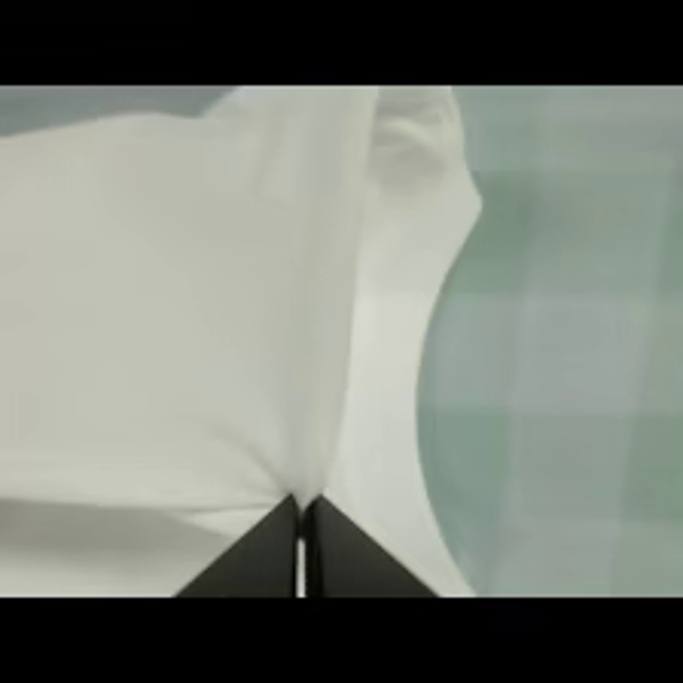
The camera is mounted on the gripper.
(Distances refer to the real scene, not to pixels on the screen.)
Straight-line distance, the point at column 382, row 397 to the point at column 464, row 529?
0.060 meters
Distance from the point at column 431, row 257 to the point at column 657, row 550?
0.136 meters
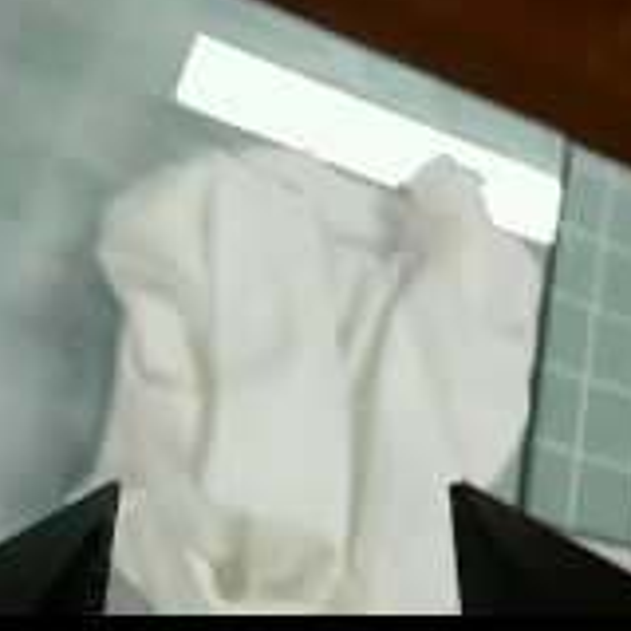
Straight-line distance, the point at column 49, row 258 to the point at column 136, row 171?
0.065 meters
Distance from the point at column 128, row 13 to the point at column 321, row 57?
0.112 meters
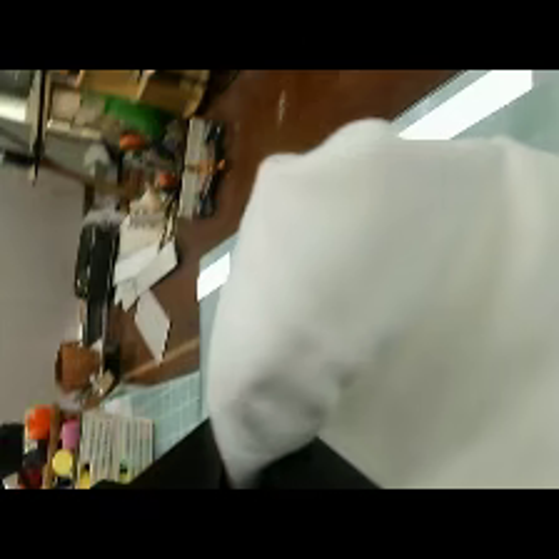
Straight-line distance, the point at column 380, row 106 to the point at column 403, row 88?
0.035 meters
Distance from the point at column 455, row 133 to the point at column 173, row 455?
0.493 meters
